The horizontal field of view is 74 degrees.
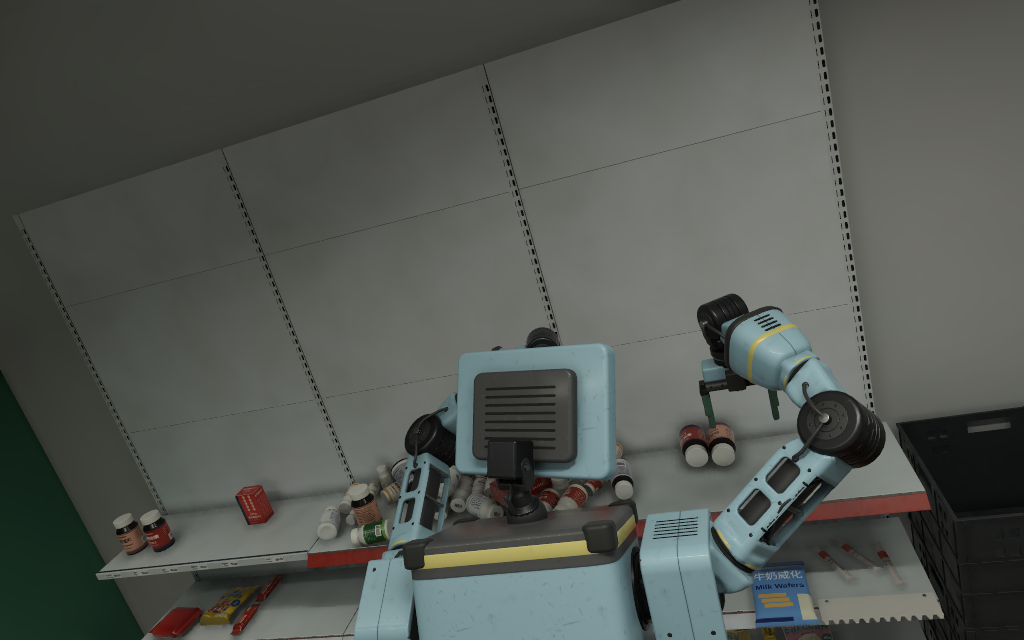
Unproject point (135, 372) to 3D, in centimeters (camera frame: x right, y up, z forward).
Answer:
(-118.8, -16.6, 216.0)

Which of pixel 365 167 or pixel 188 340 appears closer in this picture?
pixel 365 167

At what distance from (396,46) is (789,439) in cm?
141.1

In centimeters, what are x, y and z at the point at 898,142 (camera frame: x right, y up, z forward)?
(89.1, 40.9, 157.9)

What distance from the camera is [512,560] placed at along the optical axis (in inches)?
40.42

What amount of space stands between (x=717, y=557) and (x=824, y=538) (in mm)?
916

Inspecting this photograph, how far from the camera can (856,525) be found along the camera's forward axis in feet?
5.814

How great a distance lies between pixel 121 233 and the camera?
78.23 inches

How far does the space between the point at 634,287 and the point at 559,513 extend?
0.694 meters

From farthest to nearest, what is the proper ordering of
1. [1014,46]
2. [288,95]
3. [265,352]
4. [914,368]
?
1. [265,352]
2. [288,95]
3. [914,368]
4. [1014,46]

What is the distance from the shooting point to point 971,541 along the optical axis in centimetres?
142.4

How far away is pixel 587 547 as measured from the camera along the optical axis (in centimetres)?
99.4

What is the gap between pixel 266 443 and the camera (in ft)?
7.031

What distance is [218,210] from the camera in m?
1.890

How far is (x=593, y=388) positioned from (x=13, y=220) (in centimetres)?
210.1

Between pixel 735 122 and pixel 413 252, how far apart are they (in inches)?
33.42

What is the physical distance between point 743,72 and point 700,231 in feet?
1.178

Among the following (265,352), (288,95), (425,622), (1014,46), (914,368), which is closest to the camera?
(425,622)

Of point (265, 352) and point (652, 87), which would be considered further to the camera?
point (265, 352)

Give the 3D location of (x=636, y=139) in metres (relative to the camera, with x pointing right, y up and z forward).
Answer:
(0.288, 0.417, 1.582)

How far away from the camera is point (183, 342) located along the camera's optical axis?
2.076 meters

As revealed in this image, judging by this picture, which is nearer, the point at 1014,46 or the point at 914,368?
the point at 1014,46

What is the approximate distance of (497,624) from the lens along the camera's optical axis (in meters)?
1.025
